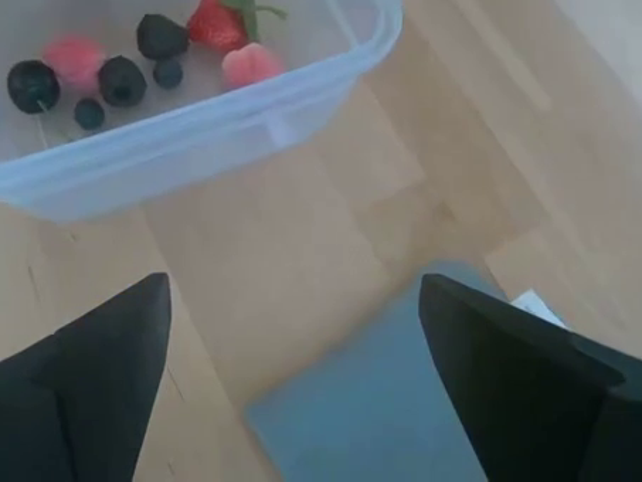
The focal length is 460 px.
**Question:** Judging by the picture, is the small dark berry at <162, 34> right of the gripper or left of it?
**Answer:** left

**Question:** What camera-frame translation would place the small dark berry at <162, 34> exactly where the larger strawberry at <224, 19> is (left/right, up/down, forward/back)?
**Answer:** right 1.3 in; up 0.4 in; forward 0.2 in

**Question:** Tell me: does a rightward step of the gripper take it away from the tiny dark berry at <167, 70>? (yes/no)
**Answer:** yes

